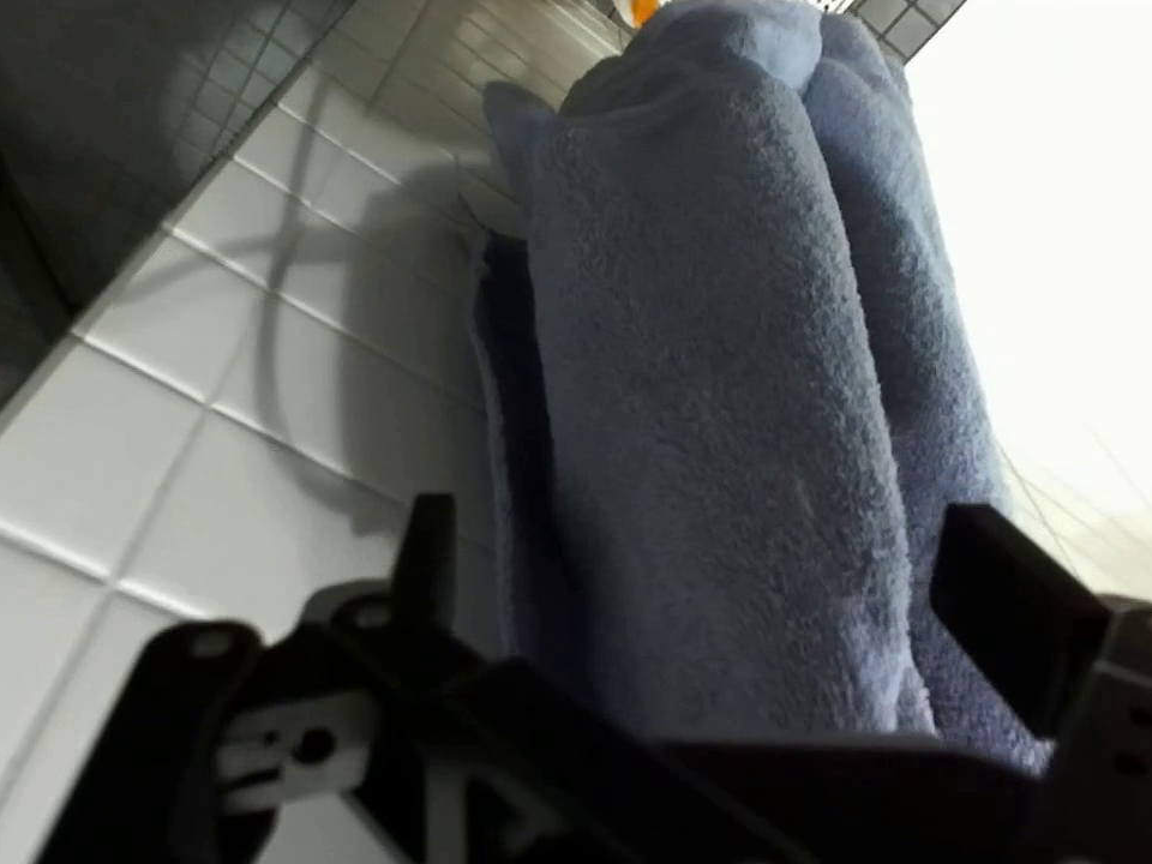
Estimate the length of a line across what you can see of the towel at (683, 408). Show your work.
Actual size ≈ 17.4 cm
Opposite edges: (491, 438), (972, 365)
Size in pixels = √((972 − 491)² + (438 − 365)²) = 487 px
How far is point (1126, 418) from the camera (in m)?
1.50
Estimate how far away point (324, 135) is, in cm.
43.1
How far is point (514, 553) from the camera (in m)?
0.28
